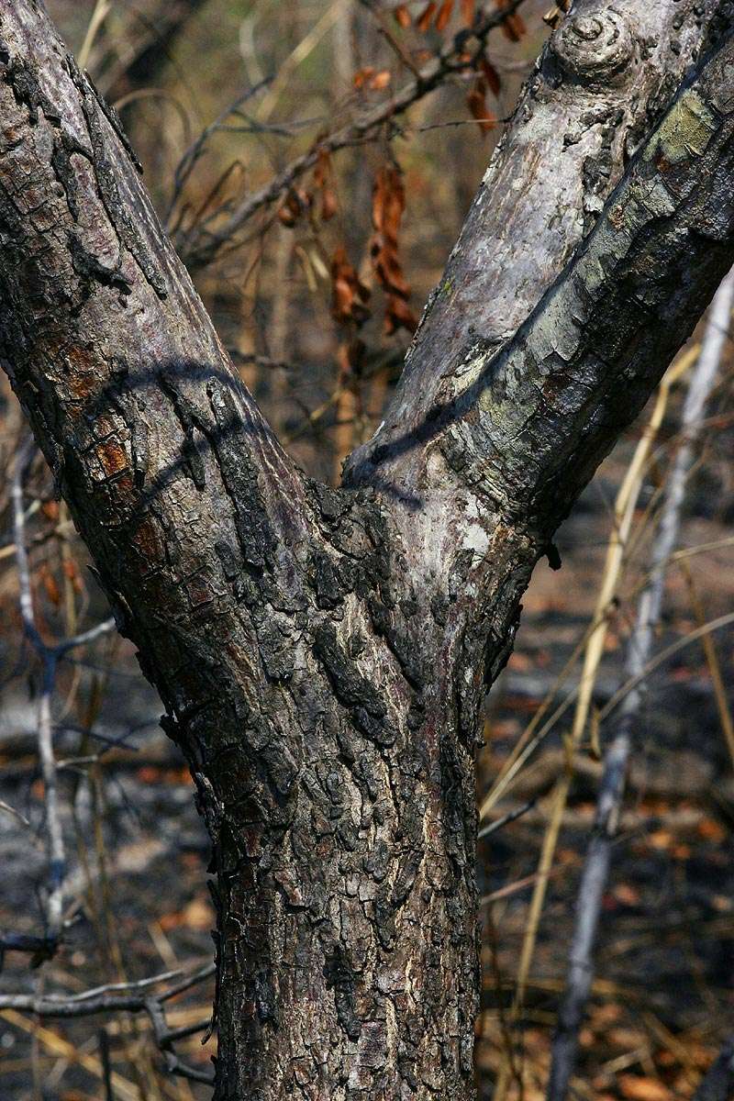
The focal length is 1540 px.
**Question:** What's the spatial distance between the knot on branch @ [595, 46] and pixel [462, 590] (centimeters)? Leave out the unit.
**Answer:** 33.9

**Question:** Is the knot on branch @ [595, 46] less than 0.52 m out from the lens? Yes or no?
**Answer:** No.

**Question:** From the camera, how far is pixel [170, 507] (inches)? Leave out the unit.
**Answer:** 33.0

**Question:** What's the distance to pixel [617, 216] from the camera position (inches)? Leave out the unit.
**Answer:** 32.8

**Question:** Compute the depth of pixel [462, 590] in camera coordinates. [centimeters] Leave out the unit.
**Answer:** 89.6

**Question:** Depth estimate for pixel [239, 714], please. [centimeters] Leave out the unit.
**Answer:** 84.8

